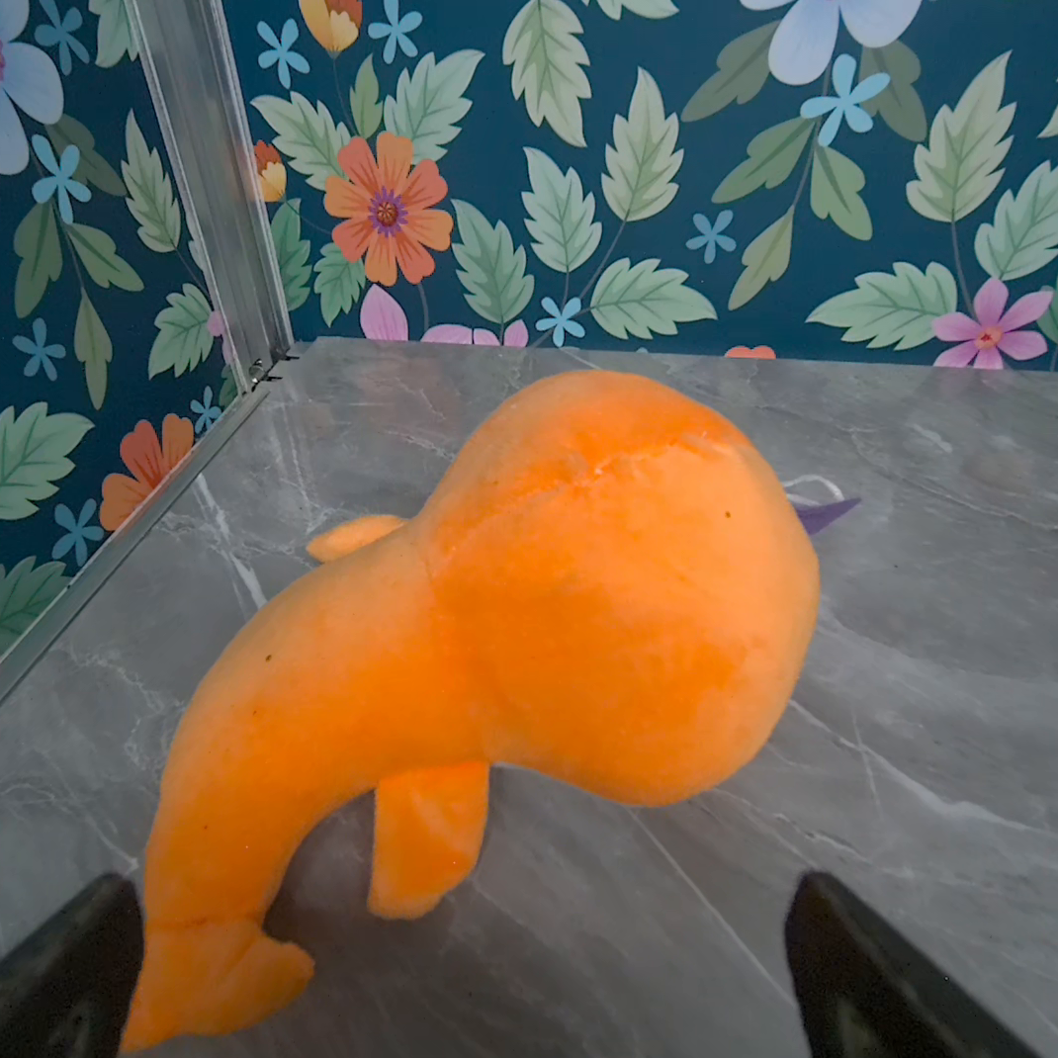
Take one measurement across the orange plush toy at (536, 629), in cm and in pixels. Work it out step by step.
Physical size: about 18.6 cm
Edges: (154, 827), (788, 500)
Size in pixels = sqrt((788 - 154)^2 + (827 - 500)^2) = 713 px
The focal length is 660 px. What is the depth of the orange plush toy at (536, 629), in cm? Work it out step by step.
Distance from the camera = focal length * physical size / size in pixels = 660 * 18.6 / 713 = 17.2 cm
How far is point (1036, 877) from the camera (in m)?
0.184
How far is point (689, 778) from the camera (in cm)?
16.8
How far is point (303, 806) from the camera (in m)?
0.174
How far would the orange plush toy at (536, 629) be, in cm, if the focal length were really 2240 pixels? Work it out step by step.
Distance from the camera = focal length * physical size / size in pixels = 2240 * 18.6 / 713 = 58.4 cm
